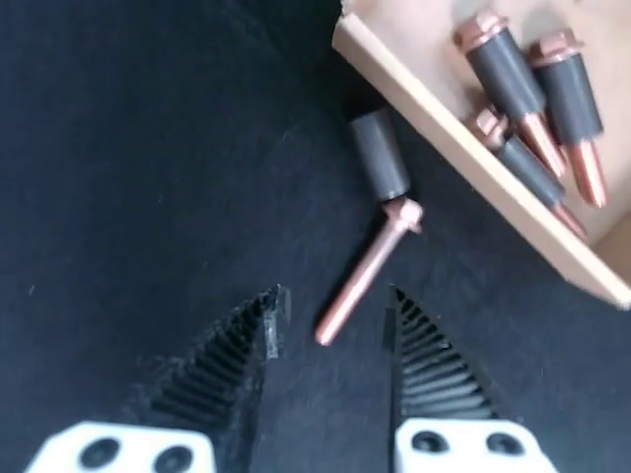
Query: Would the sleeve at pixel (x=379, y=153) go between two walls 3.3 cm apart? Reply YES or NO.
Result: YES
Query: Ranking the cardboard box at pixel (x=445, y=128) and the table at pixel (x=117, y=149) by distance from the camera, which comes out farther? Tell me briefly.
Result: The table sits farther back.
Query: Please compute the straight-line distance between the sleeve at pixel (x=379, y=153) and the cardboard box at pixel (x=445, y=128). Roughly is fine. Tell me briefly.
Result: approx 4 cm
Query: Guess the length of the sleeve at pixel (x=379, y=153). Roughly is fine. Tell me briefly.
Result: Maybe 4 cm.
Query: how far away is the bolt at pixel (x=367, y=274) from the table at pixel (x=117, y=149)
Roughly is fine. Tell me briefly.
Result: About 12 cm apart.
